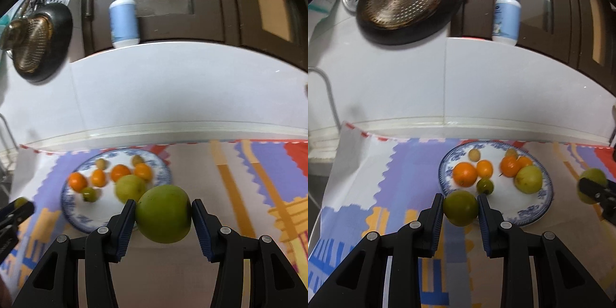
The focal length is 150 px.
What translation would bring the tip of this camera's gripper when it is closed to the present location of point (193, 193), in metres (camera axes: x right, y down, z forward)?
(0.058, 0.022, 0.109)

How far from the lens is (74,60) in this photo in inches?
10.36

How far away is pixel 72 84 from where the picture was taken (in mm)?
284

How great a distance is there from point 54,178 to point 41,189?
0.046 metres

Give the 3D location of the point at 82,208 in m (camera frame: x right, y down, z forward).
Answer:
(-0.129, 0.094, 0.224)

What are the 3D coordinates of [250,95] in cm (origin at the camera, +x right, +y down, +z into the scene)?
(22.4, -14.5, 27.0)

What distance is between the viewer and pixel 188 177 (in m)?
0.267

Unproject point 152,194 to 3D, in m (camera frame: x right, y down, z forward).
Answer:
(-0.001, 0.031, 0.107)

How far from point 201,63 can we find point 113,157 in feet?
0.937

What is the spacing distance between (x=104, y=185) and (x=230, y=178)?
24.5 cm

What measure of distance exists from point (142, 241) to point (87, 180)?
177 millimetres

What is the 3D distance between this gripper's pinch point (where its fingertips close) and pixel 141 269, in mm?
105

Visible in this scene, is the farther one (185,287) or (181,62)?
(181,62)

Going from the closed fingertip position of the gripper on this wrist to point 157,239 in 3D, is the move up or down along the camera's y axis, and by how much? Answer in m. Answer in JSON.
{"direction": "down", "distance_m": 0.020}

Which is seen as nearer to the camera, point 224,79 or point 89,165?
point 224,79

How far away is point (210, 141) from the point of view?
1.095 ft

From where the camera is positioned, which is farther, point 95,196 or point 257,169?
point 257,169

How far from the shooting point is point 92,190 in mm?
235

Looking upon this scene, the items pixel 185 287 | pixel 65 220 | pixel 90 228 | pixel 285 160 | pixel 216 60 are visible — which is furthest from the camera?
pixel 285 160

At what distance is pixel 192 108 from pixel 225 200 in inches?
8.20

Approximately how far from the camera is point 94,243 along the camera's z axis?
6.3 centimetres

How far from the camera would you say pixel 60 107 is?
32.0cm

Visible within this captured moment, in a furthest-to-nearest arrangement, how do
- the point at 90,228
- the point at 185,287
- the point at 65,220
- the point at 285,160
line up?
the point at 285,160
the point at 65,220
the point at 90,228
the point at 185,287

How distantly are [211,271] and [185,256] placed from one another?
0.041 metres

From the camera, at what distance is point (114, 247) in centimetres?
6.6

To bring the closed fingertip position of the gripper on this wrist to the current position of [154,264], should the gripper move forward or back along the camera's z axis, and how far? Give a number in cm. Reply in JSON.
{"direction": "forward", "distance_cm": 2.0}

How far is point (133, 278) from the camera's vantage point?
0.131m
